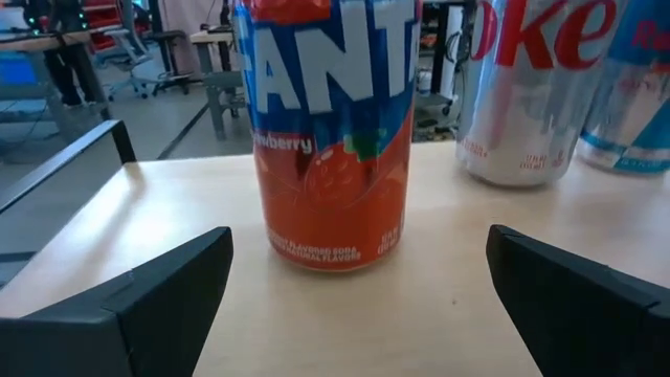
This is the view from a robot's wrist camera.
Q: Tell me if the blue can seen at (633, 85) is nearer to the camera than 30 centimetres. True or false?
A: True.
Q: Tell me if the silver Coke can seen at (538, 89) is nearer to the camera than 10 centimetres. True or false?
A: False.
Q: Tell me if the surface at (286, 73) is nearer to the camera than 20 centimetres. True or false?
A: True.
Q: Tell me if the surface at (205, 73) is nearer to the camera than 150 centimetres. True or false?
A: False.
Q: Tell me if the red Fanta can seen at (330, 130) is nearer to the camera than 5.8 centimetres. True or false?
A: False.
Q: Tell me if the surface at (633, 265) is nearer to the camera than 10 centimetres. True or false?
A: False.
